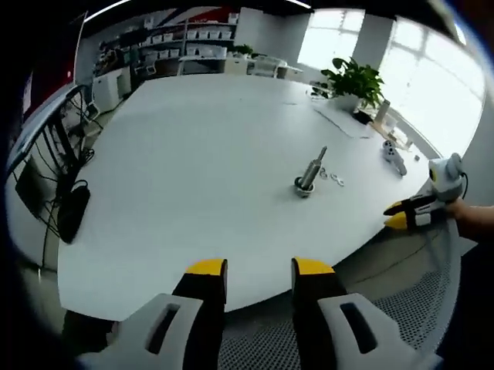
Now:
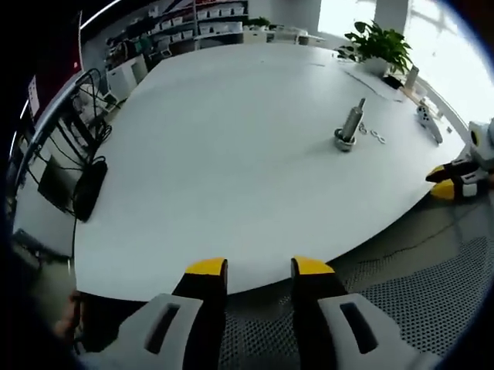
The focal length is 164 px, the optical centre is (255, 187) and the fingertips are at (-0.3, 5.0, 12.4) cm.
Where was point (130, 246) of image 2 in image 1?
[116, 268]
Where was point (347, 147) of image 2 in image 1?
[306, 194]
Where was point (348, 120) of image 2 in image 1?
[307, 171]
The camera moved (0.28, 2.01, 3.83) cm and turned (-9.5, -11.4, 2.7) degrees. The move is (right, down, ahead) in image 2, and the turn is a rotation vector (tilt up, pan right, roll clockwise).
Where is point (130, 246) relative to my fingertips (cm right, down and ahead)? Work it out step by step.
In image 1: (116, 268)
Lens distortion: too large to triangulate
Estimated depth ~ 14.2 cm
Right of the camera ~ -14.7 cm
Down from the camera ~ 6.9 cm
From the fingertips = (right, down, depth) - fingertips = (-14.7, 6.9, 14.2) - (-0.3, 5.0, 12.4) = (-14.4, 1.9, 1.8) cm
If I closed now, would that point be between the fingertips? no
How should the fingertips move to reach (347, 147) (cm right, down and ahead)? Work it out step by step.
In image 1: (306, 194)
Lens distortion: too large to triangulate
Estimated depth ~ 20.3 cm
Right of the camera ~ 13.3 cm
Down from the camera ~ -5.8 cm
From the fingertips = (right, down, depth) - fingertips = (13.3, -5.8, 20.3) - (-0.3, 5.0, 12.4) = (13.6, -10.8, 7.9) cm
If I closed now, would that point be between the fingertips? no
